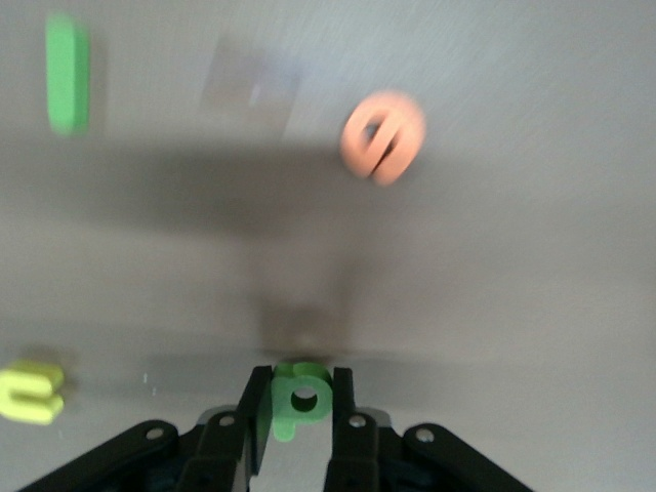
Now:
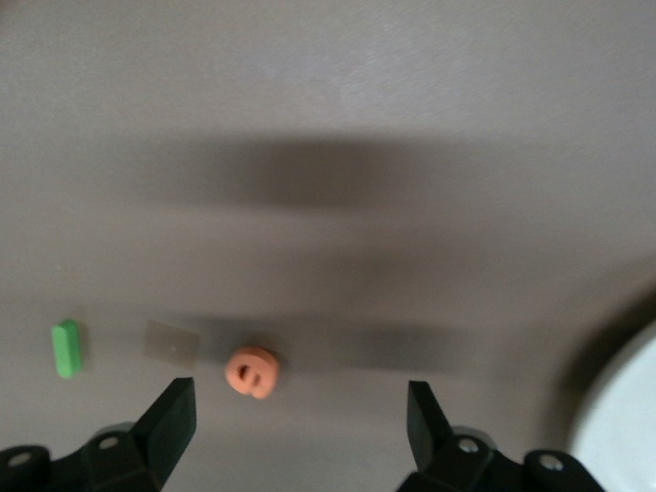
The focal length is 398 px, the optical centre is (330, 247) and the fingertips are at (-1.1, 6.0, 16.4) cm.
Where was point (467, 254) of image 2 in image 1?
out of view
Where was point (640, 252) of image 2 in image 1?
out of view
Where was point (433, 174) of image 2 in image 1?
out of view
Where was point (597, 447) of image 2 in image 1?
out of view
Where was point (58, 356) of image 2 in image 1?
[55, 85]
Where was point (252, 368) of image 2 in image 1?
[392, 120]
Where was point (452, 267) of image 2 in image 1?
out of view
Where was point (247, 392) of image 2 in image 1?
[369, 171]
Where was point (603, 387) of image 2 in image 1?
out of view
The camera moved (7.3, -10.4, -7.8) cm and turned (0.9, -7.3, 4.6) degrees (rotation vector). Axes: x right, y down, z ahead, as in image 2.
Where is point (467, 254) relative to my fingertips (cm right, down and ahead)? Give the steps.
In image 1: out of view, so can't triangulate
Estimated depth ≈ 18.4 cm
Right of the camera = (x − centre x) × depth ÷ focal length = (467 − 330) × 18.4 ÷ 398 = 6.3 cm
Down from the camera = (y − centre y) × depth ÷ focal length = (254 − 247) × 18.4 ÷ 398 = 0.3 cm
From the fingertips = (right, down, depth) − fingertips = (6.3, 0.3, 18.4) − (-1.1, 6.0, 16.4) = (7.4, -5.7, 2.0) cm
Would closing now pinch that exact spot? no
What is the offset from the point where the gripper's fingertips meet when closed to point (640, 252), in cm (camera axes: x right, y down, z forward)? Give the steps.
In image 1: out of view, so can't triangulate
Estimated depth ≈ 17.7 cm
Right of the camera = (x − centre x) × depth ÷ focal length = (640 − 330) × 17.7 ÷ 398 = 13.8 cm
Down from the camera = (y − centre y) × depth ÷ focal length = (252 − 247) × 17.7 ÷ 398 = 0.2 cm
From the fingertips = (right, down, depth) − fingertips = (13.8, 0.2, 17.7) − (-1.1, 6.0, 16.4) = (14.9, -5.8, 1.3) cm
Would closing now pinch that exact spot? no
